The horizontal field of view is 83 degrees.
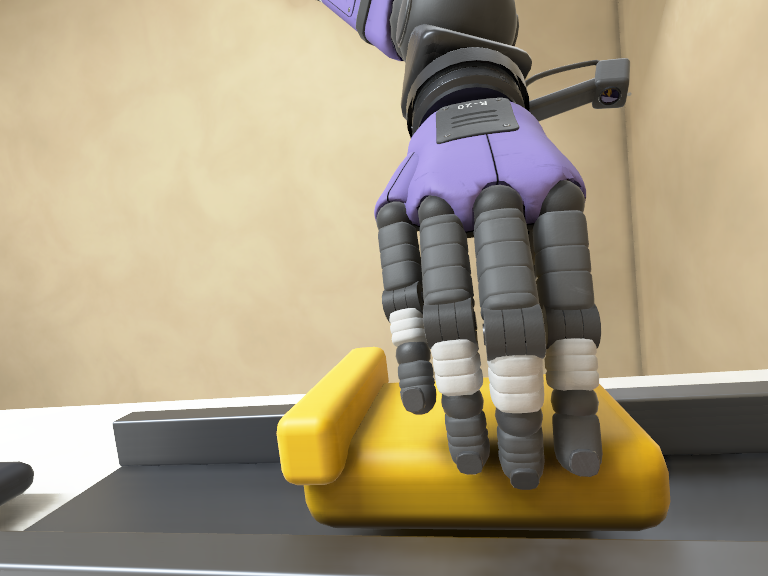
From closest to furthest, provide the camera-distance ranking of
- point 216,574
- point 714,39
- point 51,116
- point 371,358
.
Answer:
1. point 216,574
2. point 371,358
3. point 714,39
4. point 51,116

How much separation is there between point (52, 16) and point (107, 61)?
0.389 m

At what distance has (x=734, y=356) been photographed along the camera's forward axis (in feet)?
3.894

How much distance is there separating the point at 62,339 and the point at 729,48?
309.0 cm

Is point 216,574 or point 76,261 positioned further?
point 76,261

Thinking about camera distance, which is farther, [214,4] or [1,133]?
[1,133]

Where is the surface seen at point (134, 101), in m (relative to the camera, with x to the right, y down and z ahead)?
(-1.254, -0.937, 2.168)

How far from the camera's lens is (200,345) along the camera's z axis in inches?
88.29

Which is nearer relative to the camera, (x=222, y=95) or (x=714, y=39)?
(x=714, y=39)

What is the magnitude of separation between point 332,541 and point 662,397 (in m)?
0.186

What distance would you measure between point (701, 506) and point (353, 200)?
6.292 ft

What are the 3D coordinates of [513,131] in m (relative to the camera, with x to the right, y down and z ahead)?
(0.052, -0.063, 0.174)

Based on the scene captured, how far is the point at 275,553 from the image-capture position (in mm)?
140

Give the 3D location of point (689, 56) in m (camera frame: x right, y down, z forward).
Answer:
(0.892, -0.676, 1.260)

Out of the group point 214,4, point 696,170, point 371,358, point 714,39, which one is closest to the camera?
point 371,358

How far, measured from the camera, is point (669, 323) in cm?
155.9

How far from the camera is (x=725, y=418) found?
8.73 inches

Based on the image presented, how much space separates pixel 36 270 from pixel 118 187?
2.310ft

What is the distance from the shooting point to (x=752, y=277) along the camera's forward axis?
1079 millimetres

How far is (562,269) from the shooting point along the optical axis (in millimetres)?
138

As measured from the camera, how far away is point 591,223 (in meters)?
1.838

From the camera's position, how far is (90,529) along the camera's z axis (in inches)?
8.79

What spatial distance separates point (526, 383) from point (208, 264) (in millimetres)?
2267
